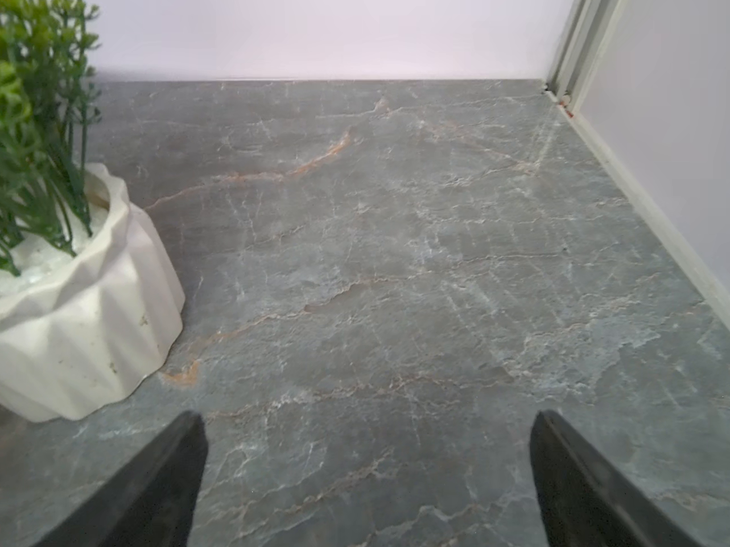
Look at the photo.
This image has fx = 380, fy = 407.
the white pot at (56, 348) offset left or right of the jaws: 12.0 centimeters left
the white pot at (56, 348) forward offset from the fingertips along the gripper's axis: 4.7 centimeters
